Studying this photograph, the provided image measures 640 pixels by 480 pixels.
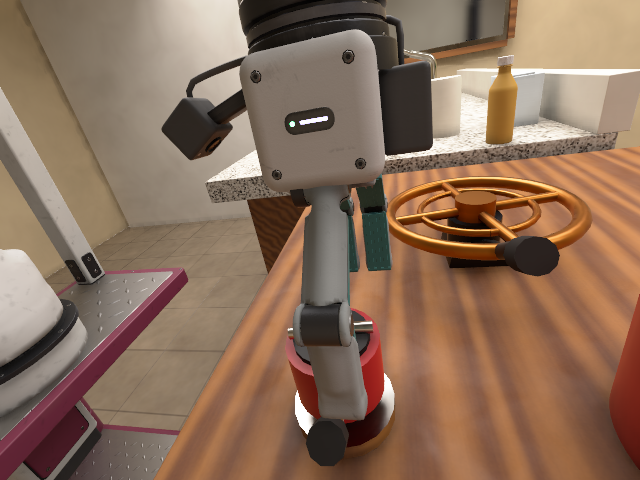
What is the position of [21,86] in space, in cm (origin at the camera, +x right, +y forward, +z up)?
(-234.9, 248.0, 120.8)

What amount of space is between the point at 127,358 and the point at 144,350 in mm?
78

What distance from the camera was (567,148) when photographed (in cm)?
69.8

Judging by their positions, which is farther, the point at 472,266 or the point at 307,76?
the point at 472,266

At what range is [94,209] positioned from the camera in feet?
9.901

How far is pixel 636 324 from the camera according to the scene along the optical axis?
0.579 ft

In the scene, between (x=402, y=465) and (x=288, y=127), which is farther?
(x=402, y=465)

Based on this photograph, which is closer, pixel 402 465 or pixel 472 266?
pixel 402 465

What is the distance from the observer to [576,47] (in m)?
2.074

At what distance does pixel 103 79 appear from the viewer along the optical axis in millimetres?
2646

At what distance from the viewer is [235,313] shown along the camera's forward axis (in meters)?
1.724

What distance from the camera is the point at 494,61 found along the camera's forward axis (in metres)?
2.186

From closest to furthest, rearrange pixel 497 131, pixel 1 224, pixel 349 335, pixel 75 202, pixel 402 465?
pixel 349 335
pixel 402 465
pixel 497 131
pixel 1 224
pixel 75 202

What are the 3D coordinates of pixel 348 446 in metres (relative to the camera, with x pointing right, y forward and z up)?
(0.019, 0.206, -0.135)

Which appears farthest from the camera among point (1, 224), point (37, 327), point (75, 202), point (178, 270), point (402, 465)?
point (75, 202)

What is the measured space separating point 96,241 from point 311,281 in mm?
3601

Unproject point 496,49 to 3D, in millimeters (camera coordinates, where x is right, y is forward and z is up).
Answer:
(1205, 2152, 1301)

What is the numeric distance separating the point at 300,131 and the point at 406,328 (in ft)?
0.800

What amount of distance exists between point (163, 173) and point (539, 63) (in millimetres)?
3134

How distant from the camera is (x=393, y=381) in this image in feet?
0.843

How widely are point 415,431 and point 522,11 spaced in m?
2.726

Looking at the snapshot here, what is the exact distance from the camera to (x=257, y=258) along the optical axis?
7.383 ft

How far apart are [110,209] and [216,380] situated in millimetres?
3564
